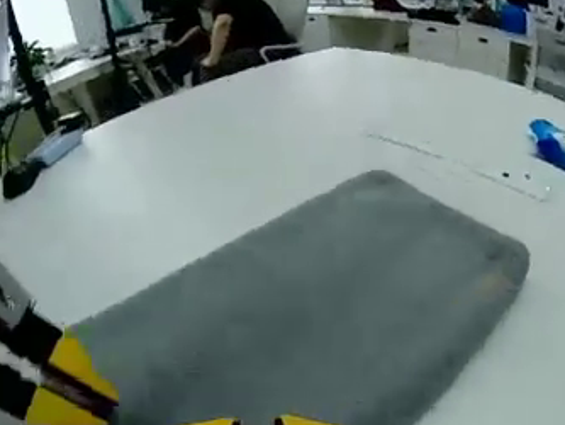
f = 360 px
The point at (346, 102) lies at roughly 23.8 in from the camera.
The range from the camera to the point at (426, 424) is 6.4 in.
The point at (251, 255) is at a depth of 11.4 in.
